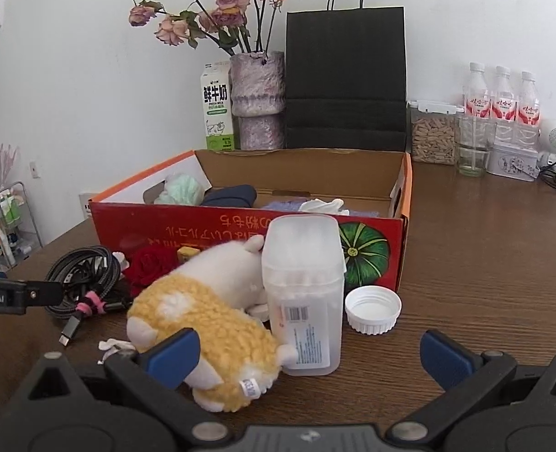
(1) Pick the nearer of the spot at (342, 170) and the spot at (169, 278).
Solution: the spot at (169, 278)
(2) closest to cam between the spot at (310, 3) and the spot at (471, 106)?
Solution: the spot at (471, 106)
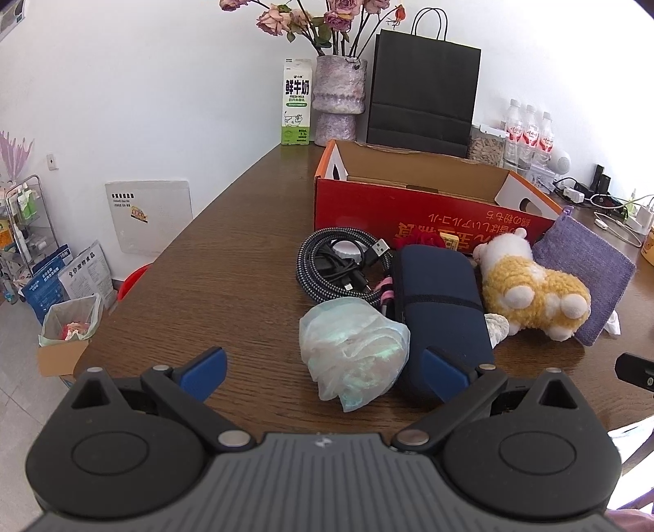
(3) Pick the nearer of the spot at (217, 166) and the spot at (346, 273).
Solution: the spot at (346, 273)
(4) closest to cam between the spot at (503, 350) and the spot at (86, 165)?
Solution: the spot at (503, 350)
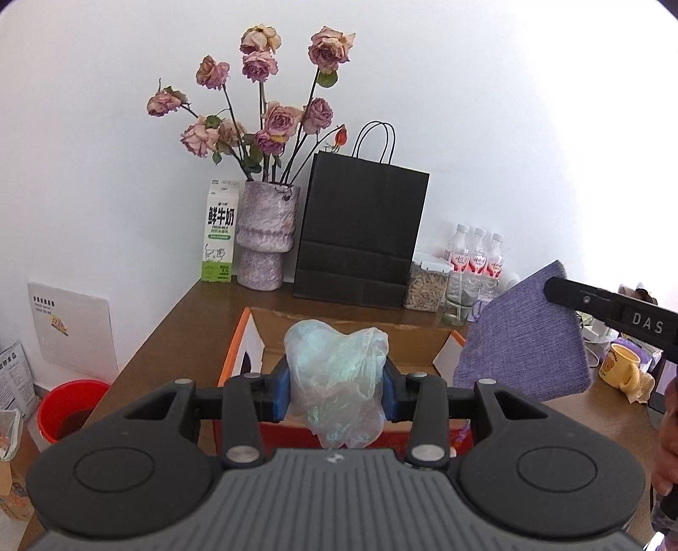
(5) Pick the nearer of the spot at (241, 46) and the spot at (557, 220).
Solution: the spot at (241, 46)
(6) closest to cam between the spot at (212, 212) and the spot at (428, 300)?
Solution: the spot at (212, 212)
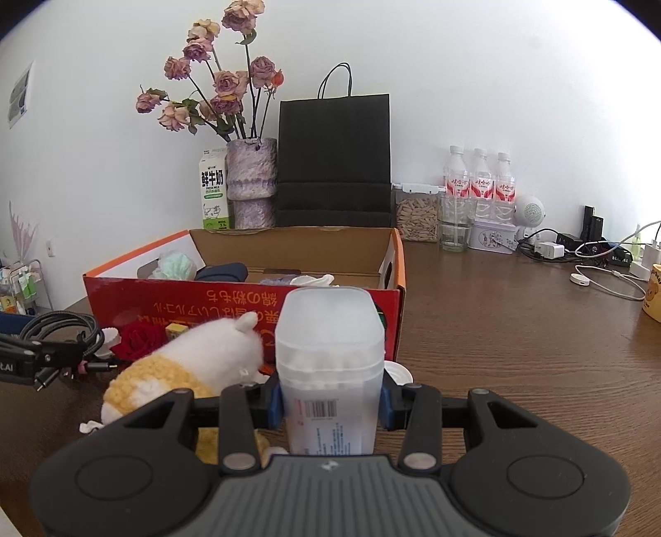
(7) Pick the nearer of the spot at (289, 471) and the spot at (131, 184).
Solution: the spot at (289, 471)
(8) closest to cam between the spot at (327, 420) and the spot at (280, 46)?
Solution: the spot at (327, 420)
